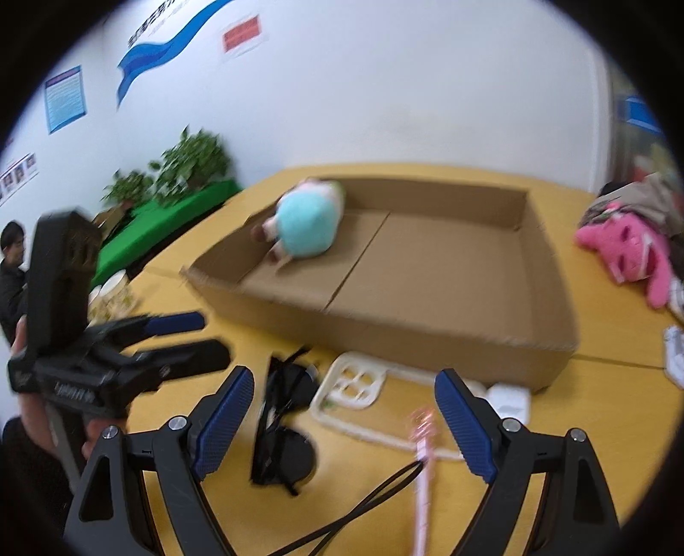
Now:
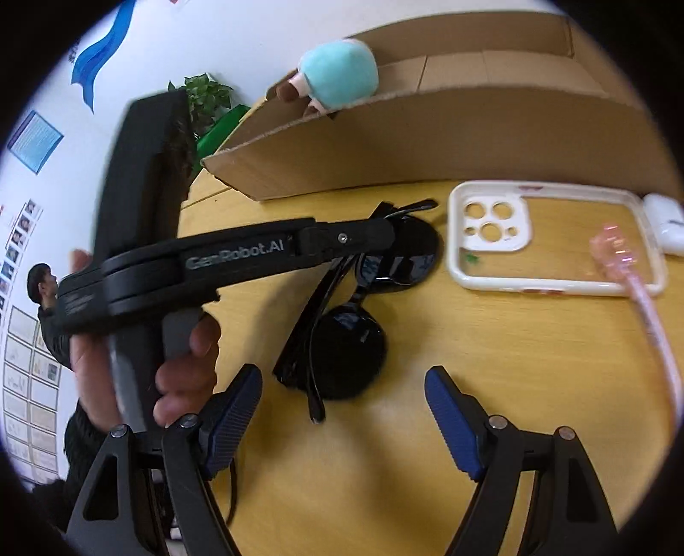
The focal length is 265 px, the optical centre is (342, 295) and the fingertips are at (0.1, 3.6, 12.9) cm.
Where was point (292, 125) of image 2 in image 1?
[243, 293]
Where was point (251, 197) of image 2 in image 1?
[213, 306]
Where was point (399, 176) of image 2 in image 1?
[312, 339]
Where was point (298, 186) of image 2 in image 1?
[245, 319]
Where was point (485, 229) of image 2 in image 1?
[348, 388]
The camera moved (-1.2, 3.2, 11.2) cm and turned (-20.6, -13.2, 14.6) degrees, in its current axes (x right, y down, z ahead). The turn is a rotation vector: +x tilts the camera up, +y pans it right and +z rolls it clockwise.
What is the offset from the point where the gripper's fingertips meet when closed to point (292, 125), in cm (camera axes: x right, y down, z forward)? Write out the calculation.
In image 1: (243, 293)
Lens distortion: too large to triangulate
Depth by eye ≈ 14.4 cm
Right of the camera ≈ -3.2 cm
Down from the camera ≈ -11.1 cm
From the fingertips = (right, down, depth) - fingertips = (-3.2, -11.1, 14.4) - (0.1, 3.6, 12.9) = (-3.3, -14.7, 1.5) cm
If I closed now, would that point be between the fingertips? no
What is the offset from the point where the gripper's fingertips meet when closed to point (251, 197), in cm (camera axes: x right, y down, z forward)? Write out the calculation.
In image 1: (213, 306)
Lens distortion: too large to triangulate
Depth by eye ≈ 26.1 cm
Right of the camera ≈ -9.9 cm
Down from the camera ≈ -10.7 cm
From the fingertips = (right, down, depth) - fingertips = (-9.9, -10.7, 26.1) - (0.1, 3.6, 12.9) = (-10.0, -14.3, 13.2) cm
If I closed now, would that point be between the fingertips? no
